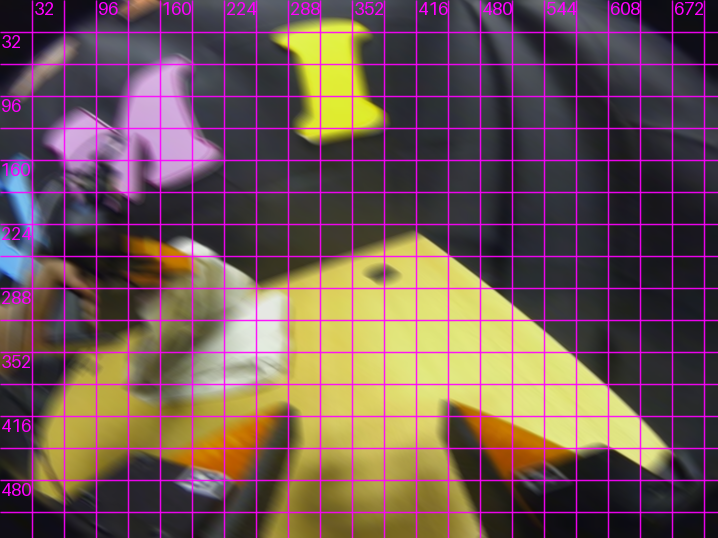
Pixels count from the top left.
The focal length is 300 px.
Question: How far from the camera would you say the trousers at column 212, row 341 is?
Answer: Depth: 39.7 cm.

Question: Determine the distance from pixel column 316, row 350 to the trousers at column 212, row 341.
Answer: roughly 16.6 cm

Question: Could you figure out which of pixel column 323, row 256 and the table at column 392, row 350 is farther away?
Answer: Pixel column 323, row 256 is the farther one.

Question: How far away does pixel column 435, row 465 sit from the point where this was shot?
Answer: That's 20.1 cm.

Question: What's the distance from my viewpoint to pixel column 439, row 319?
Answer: About 40.5 cm from the camera.

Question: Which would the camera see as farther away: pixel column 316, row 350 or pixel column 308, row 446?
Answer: Looks like pixel column 316, row 350.

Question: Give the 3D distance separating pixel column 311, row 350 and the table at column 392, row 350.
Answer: About 12.6 cm.

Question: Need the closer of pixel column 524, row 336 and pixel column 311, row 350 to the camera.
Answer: Pixel column 524, row 336, by the look of it.

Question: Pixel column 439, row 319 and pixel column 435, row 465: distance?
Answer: Roughly 24.1 cm in a straight line.

